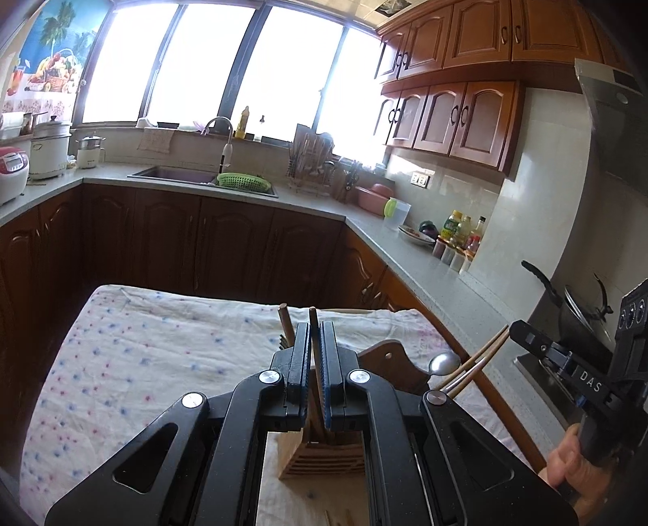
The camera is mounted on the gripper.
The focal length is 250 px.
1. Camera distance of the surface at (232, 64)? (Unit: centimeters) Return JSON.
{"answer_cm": 129.9}
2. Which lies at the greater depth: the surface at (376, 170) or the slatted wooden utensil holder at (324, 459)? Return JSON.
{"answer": "surface at (376, 170)"}
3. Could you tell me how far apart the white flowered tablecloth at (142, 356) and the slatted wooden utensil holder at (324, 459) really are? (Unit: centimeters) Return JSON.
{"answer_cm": 29.0}
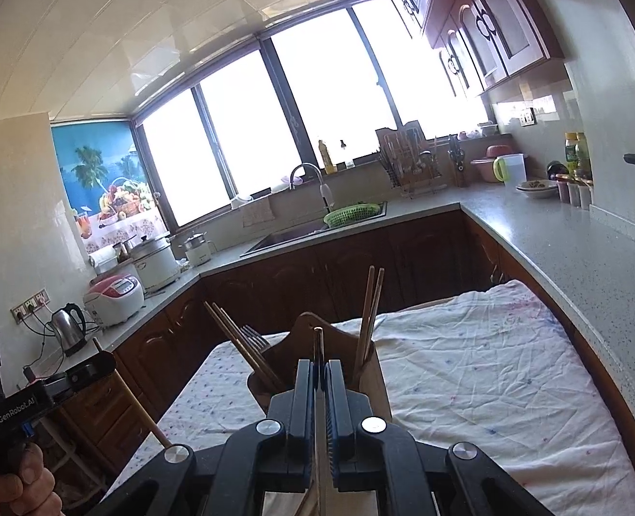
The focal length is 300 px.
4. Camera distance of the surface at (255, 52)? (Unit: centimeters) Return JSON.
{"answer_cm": 182.7}
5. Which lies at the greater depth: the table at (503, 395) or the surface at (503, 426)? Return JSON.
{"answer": "table at (503, 395)"}
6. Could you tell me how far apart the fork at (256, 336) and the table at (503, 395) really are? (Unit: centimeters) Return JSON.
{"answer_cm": 34.7}
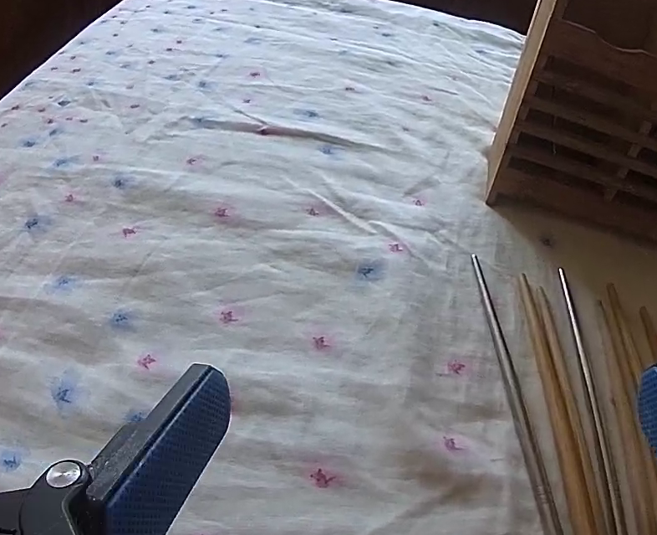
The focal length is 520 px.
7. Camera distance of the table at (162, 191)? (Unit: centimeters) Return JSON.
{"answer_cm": 25.3}
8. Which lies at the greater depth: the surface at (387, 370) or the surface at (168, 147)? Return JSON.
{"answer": "surface at (168, 147)"}
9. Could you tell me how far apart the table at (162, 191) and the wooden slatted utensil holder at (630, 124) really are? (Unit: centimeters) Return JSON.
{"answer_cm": 24.7}
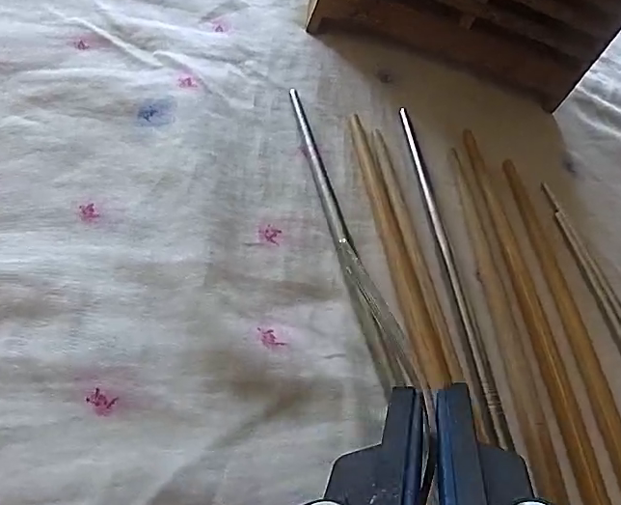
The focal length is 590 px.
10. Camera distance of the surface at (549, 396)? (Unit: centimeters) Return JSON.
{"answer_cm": 18.2}
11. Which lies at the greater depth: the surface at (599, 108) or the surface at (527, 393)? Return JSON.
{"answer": "surface at (599, 108)"}
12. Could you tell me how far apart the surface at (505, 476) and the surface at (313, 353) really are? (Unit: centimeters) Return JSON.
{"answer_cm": 8.2}
